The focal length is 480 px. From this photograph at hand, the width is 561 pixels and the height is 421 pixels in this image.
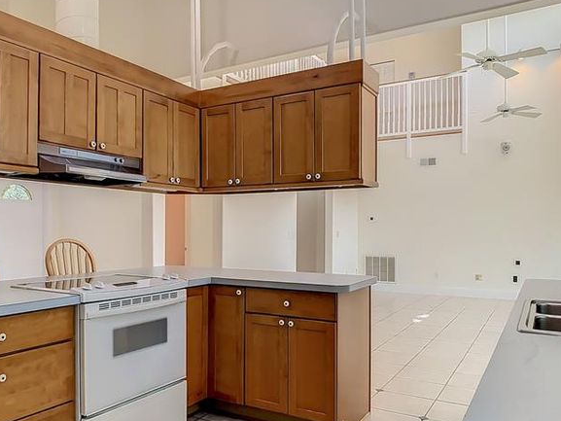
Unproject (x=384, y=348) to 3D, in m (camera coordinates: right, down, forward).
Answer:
(1.08, 1.46, 5.02)

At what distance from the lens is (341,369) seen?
272 cm

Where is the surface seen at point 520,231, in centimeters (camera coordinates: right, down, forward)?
(409, 40, 857)

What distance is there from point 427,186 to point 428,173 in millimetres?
235

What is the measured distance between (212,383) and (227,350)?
264 millimetres

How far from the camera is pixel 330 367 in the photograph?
2.68 meters

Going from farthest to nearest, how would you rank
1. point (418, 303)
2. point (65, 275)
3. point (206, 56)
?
point (418, 303)
point (206, 56)
point (65, 275)

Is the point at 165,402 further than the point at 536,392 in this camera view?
Yes

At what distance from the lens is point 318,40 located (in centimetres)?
419

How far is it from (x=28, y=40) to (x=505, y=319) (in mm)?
6346

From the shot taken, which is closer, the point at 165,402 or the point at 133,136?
the point at 165,402

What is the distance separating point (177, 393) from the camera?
2691 millimetres

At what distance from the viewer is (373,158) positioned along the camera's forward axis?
3.44 meters

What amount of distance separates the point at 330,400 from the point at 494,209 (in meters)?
7.08

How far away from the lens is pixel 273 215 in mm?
6930

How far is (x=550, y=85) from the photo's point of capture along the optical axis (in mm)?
8517

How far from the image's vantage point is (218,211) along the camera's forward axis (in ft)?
22.5

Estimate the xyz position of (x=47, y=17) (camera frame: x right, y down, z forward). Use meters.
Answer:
(-2.66, -2.18, 5.39)

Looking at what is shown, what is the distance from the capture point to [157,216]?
534 centimetres

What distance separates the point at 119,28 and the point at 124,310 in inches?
157

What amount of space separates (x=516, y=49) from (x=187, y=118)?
23.9ft

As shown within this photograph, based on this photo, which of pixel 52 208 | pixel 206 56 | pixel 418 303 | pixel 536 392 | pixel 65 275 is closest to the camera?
pixel 536 392

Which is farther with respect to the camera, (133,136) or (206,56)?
(206,56)
